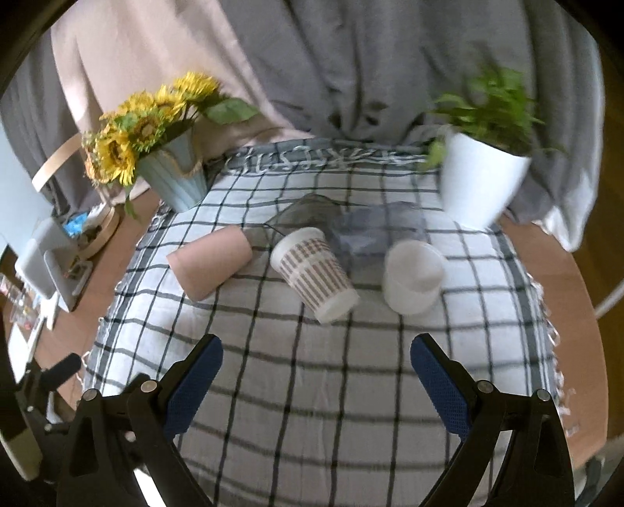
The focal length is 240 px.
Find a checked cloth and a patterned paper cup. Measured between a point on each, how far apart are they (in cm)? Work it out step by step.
Checked cloth: at (312, 414), depth ≈ 20.7 cm
Patterned paper cup: at (302, 257), depth ≈ 25.0 cm
Difference in the image plane ≈ 15.7 cm
Depth difference = 25.0 - 20.7 = 4.3 cm
Straight-line distance = sqrt(difference in the image plane^2 + depth difference^2) = sqrt(15.7^2 + 4.3^2) = 16.3 cm
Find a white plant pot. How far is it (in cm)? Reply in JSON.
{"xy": [479, 178], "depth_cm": 24.7}
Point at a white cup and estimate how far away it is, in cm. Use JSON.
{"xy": [414, 272], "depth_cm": 22.5}
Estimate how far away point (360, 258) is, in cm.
29.2
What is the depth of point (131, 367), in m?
0.25
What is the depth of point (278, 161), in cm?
47.3
